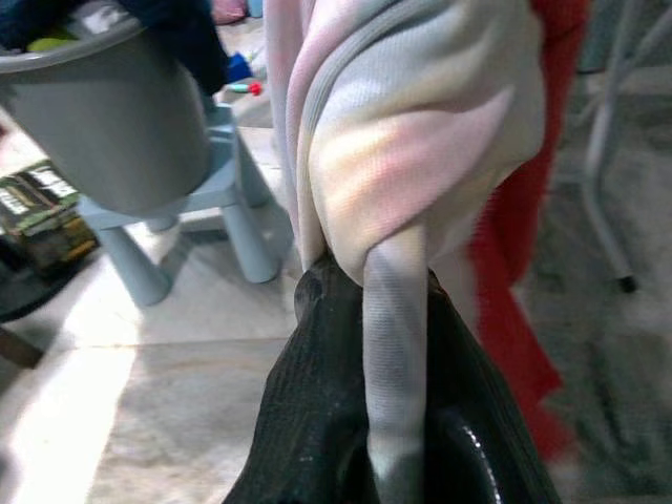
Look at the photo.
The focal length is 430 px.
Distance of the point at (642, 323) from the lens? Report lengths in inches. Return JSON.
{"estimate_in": 33.0}
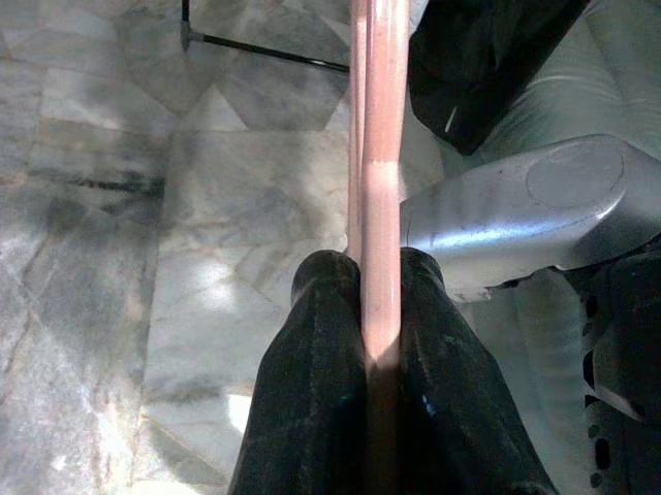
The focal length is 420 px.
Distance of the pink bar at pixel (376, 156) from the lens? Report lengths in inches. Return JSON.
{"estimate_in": 2.9}
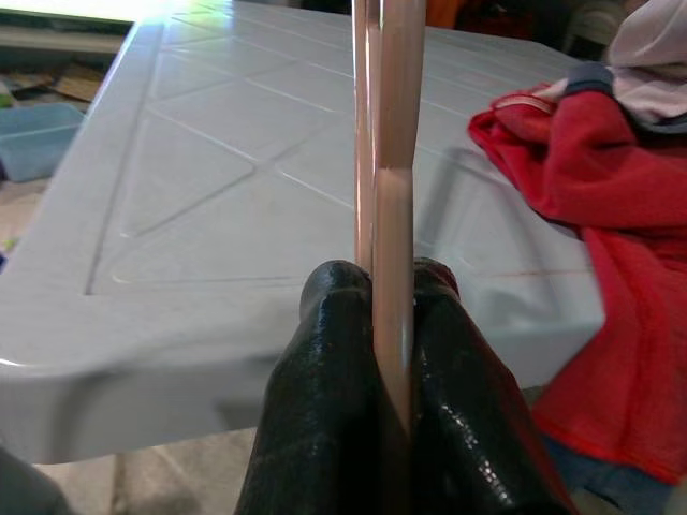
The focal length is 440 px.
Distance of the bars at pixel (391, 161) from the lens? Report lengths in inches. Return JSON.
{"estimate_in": 2.9}
